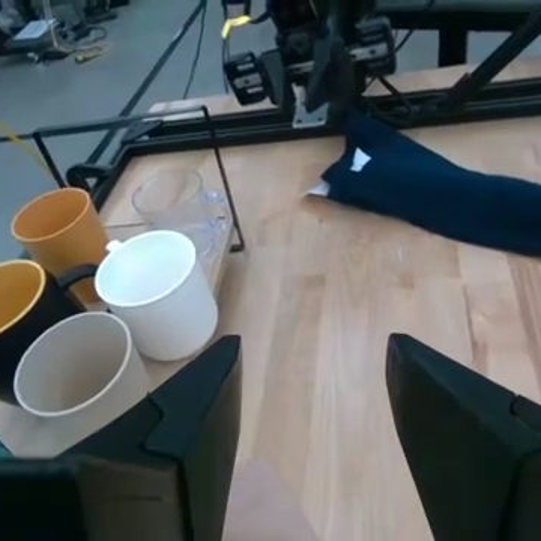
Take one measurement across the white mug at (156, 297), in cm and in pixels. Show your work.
Physical size ≈ 11.4 cm
Edge pixels: (133, 237), (180, 357)
Size in the image = √((180 − 133)² + (357 − 237)²) = 129 px
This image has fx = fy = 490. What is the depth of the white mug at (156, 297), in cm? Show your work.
Distance from the camera = focal length × physical size / size in the image = 490 × 11.4 / 129 = 43.3 cm
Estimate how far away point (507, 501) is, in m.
0.061
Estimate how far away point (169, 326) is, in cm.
40.3
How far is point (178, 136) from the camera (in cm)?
81.1
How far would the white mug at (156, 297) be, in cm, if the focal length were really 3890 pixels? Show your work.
Distance from the camera = focal length × physical size / size in the image = 3890 × 11.4 / 129 = 343.8 cm
